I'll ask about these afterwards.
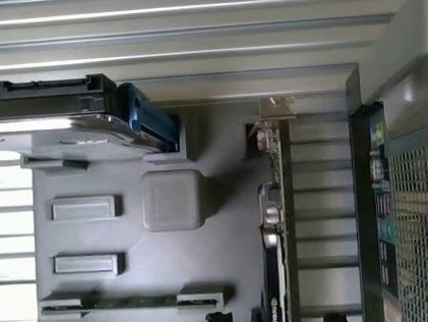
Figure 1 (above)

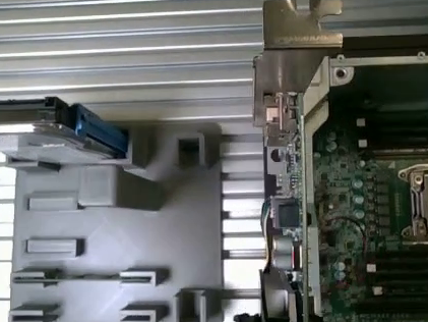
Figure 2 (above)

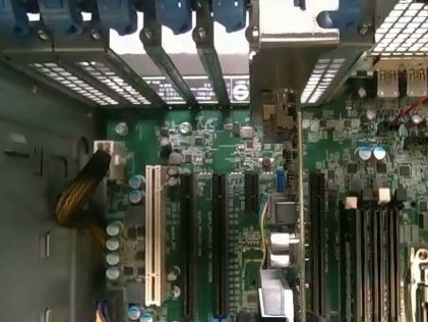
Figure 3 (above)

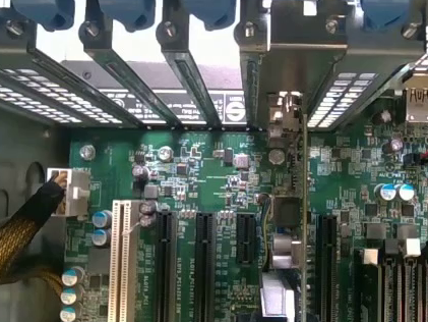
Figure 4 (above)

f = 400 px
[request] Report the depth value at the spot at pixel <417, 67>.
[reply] 166 millimetres
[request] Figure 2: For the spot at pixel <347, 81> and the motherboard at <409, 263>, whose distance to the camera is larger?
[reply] the motherboard at <409, 263>
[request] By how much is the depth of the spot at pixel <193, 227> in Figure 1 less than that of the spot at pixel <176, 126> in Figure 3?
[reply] 77 millimetres
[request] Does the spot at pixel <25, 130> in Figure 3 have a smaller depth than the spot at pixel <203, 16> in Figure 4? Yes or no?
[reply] no
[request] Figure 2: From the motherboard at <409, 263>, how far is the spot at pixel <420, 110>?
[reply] 148 millimetres
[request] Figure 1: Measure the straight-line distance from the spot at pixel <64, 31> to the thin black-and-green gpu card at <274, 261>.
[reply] 271 millimetres
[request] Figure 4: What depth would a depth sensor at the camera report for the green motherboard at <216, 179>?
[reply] 212 millimetres
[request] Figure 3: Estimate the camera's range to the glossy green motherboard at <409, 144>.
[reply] 249 millimetres
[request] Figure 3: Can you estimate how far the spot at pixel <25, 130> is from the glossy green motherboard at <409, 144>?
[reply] 220 millimetres
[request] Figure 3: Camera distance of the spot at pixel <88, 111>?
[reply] 261 millimetres
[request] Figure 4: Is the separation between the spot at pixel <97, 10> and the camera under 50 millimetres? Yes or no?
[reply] no
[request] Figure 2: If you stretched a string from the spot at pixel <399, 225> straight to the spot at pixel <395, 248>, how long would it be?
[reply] 23 millimetres
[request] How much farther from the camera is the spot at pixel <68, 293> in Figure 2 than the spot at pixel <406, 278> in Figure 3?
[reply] 174 millimetres
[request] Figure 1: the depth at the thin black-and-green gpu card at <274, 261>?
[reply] 247 millimetres
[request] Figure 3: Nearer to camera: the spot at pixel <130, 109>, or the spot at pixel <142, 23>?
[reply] the spot at pixel <142, 23>
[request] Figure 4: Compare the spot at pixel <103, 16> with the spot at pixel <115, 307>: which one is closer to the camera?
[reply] the spot at pixel <103, 16>
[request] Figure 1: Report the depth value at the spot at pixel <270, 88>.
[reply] 338 millimetres
